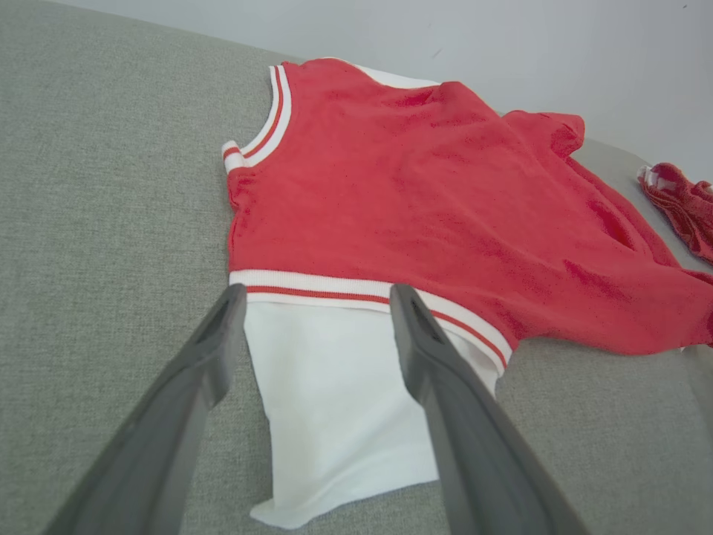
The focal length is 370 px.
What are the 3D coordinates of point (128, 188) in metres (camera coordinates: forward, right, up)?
(0.174, -0.118, 0.041)

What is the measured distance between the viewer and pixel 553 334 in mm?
233

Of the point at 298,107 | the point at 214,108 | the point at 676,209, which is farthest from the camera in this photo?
the point at 676,209

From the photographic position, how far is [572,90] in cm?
68.0

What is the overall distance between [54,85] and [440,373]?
275 mm

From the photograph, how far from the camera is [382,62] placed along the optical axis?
0.549m

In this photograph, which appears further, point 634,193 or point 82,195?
point 634,193

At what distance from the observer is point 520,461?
0.060 meters

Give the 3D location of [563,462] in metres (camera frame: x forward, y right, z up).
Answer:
(0.204, 0.109, -0.103)

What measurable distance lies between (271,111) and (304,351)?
0.176 m

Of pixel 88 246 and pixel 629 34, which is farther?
pixel 629 34

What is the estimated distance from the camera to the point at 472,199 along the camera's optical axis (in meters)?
0.267

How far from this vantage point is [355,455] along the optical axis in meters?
0.148

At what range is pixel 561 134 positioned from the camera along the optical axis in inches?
14.89

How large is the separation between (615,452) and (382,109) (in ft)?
0.926

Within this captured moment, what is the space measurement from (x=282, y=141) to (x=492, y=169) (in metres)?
0.168

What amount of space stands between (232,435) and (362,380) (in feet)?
0.191

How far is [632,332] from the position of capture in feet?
0.889

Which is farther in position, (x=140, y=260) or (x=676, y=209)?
(x=676, y=209)

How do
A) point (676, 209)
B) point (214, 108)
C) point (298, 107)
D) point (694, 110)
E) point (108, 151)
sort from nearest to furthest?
point (108, 151), point (214, 108), point (298, 107), point (676, 209), point (694, 110)

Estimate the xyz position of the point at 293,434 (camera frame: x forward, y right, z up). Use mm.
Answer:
(143, -25, -66)

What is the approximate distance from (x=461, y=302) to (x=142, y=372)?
154 millimetres

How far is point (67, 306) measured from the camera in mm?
135
